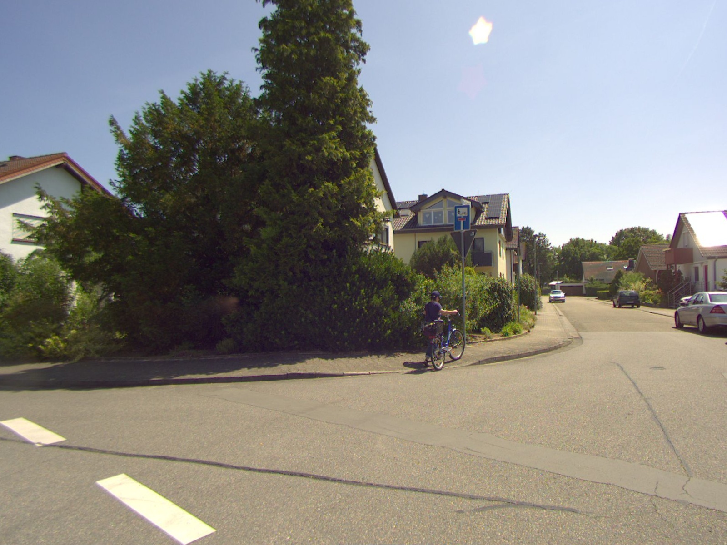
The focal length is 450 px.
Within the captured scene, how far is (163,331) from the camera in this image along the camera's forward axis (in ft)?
33.5

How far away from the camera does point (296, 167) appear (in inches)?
415

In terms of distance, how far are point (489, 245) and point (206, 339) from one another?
2856 centimetres

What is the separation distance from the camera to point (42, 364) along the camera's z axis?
9.20 m

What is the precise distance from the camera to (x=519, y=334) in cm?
1375

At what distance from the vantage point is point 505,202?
38.2 m

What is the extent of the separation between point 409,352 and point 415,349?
26 cm

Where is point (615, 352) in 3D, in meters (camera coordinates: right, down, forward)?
(5.79, 1.75, 9.92)

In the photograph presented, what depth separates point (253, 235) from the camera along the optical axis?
1087cm

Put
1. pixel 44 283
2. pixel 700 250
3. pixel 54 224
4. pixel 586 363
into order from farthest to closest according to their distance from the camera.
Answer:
pixel 700 250, pixel 44 283, pixel 54 224, pixel 586 363

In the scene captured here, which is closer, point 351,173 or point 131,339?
point 351,173

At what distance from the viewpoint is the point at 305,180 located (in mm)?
10071

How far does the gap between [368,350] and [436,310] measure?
1861 mm

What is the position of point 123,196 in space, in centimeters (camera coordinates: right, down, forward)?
(-698, -212, 1351)

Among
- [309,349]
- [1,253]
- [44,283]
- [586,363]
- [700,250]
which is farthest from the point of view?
[700,250]

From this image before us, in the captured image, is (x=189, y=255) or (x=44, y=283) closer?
(x=189, y=255)

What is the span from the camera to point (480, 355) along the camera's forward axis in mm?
9525

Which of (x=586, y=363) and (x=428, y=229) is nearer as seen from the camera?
(x=586, y=363)

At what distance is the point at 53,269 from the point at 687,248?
40.7 metres

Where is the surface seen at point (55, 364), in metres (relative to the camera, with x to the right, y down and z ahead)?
(-6.11, 1.75, 9.25)

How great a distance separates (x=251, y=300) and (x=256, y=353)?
1668 mm

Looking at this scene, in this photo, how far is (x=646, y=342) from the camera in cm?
1177

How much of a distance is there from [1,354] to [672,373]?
1406cm
